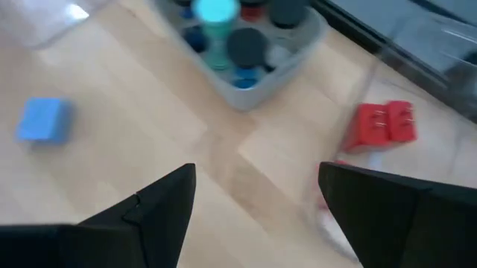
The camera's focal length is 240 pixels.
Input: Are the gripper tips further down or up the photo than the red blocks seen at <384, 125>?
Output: Down
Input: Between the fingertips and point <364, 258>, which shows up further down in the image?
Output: Point <364, 258>
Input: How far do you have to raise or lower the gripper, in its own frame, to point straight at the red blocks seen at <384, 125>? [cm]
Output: down 3
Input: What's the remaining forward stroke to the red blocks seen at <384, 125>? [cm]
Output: 15
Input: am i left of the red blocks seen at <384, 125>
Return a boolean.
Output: True
